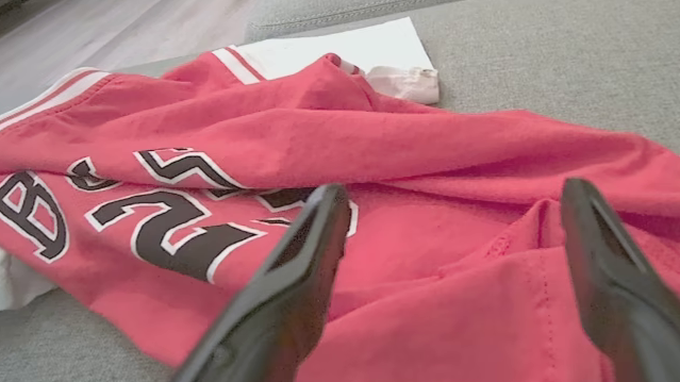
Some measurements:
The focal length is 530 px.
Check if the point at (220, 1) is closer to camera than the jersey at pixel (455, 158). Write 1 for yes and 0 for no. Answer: 0
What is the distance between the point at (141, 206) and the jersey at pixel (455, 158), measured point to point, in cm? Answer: 12.5cm
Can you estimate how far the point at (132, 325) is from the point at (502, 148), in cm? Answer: 15.1cm
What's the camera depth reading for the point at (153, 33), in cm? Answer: 198.4cm
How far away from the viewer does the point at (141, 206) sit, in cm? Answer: 22.5cm
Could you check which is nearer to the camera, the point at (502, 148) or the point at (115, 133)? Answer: the point at (502, 148)
